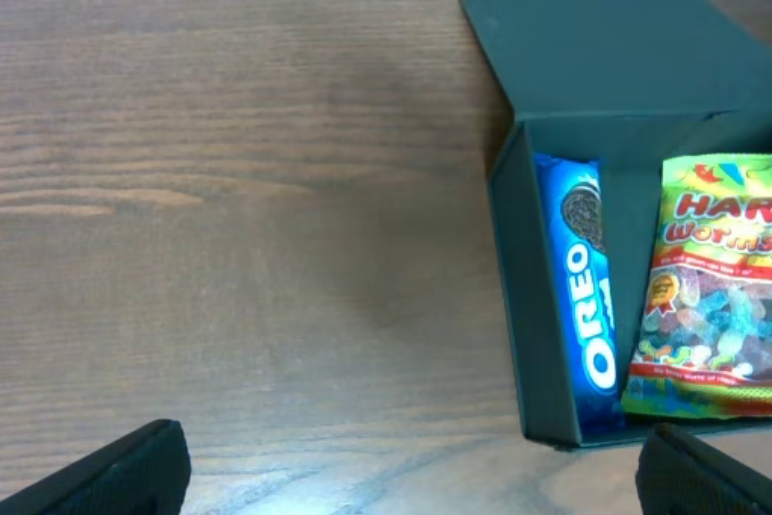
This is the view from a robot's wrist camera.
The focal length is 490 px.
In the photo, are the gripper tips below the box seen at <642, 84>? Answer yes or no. Yes.
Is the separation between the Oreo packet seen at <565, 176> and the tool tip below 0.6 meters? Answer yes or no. Yes
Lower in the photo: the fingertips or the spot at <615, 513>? In the photo, the spot at <615, 513> appears lower than the fingertips.
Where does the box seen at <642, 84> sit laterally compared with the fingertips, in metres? 0.146 meters to the right, more or less.
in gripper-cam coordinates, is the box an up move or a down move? Looks like up.
